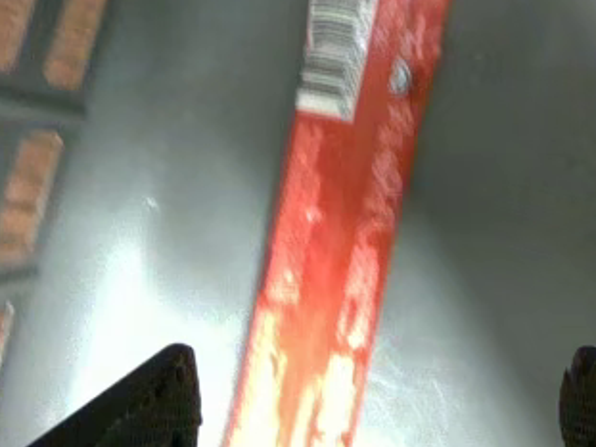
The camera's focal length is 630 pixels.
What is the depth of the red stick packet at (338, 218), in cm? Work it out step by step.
True size ≈ 2.9 cm
Edge pixels: (279, 207), (395, 229)
Size in the image = sqrt((395 - 279)^2 + (229 - 207)^2) = 118 px
Distance from the camera = focal length * true size / size in the image = 630 * 2.9 / 118 = 15.5 cm
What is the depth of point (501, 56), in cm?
15.6
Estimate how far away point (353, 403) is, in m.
0.150
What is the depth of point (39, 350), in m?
0.136
